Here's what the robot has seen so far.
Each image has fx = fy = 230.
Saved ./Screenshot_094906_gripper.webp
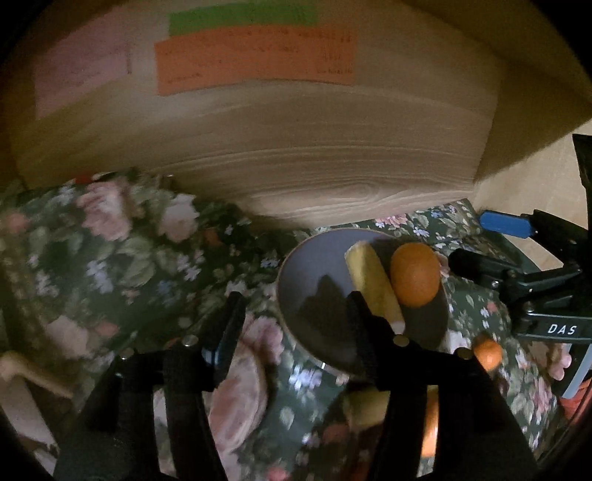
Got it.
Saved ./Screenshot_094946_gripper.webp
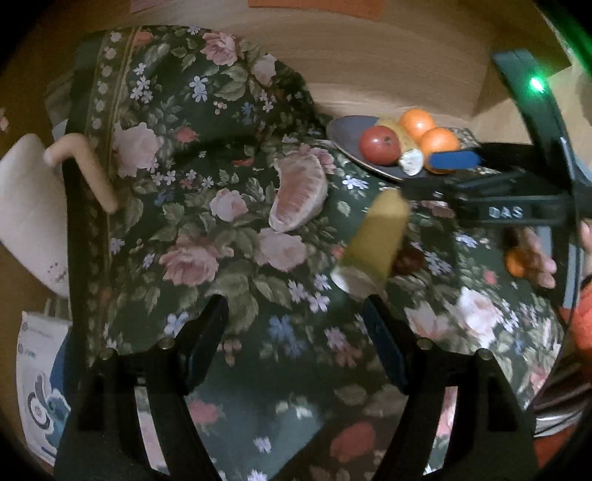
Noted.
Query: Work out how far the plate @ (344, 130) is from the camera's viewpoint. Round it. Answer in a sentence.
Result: It's about 12 inches away.
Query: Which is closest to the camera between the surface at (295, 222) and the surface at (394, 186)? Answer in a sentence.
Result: Pretty sure it's the surface at (295, 222).
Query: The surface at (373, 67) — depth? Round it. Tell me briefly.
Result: 11 inches or so.
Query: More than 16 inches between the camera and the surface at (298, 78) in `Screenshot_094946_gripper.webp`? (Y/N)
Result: N
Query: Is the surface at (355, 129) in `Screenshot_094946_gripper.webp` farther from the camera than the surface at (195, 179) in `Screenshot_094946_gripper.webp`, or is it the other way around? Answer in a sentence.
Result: The more distant is the surface at (355, 129) in `Screenshot_094946_gripper.webp`.
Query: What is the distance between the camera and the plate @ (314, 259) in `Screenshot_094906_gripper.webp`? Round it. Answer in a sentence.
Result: It's 10 inches away.
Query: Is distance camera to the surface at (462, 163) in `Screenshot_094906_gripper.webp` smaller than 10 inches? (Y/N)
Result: N
